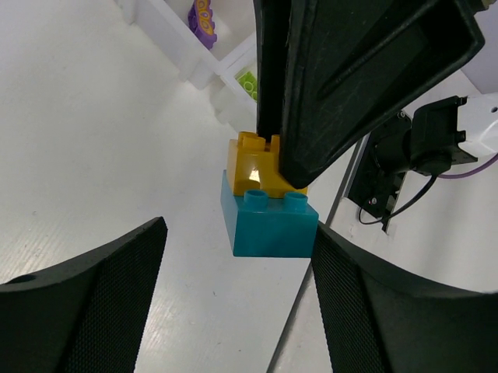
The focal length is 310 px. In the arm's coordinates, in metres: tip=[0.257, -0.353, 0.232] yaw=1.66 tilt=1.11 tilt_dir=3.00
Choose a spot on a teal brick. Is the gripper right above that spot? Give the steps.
Teal brick: pixel (268, 221)
Going straight down, the gripper lands at: (235, 224)
Gap right in the picture: about -0.005 m (as if seen from straight overhead; perspective puts the point's pixel right of the landing spot)
Gap up in the picture: about -0.002 m
Picture right, in the arm's axes = (cos(yaw), sin(yaw)) = (cos(1.66), sin(1.66)) = (-0.089, 0.996)
Picture up, in the arm's axes = (-sin(yaw), cos(yaw)) = (-0.996, -0.089)
Move = gap right * picture right + gap up * picture up = -0.005 * (-0.089, 0.996) + (-0.002) * (-0.996, -0.089) = (0.002, -0.005) m
New position = tip + move = (0.257, -0.353) + (0.002, -0.005) = (0.259, -0.358) m
Distance to move = sqrt(0.002^2 + (-0.005)^2) = 0.005 m
Lined up (within 0.02 m)? 0.005 < 0.02, so yes
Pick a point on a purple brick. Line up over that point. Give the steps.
Purple brick: pixel (204, 17)
Going straight down, the gripper lands at: (235, 224)
Gap right in the picture: about 0.024 m (as if seen from straight overhead; perspective puts the point's pixel left of the landing spot)
Gap up in the picture: about 0.257 m
Picture right, in the arm's axes = (cos(yaw), sin(yaw)) = (cos(1.66), sin(1.66)) = (-0.089, 0.996)
Picture up, in the arm's axes = (-sin(yaw), cos(yaw)) = (-0.996, -0.089)
Move = gap right * picture right + gap up * picture up = 0.024 * (-0.089, 0.996) + 0.257 * (-0.996, -0.089) = (-0.258, 0.001) m
New position = tip + move = (0.257, -0.353) + (-0.258, 0.001) = (-0.001, -0.352) m
Distance to move = sqrt((-0.258)^2 + 0.001^2) = 0.258 m
Lined up already (within 0.02 m)? 0.258 >= 0.02, so no
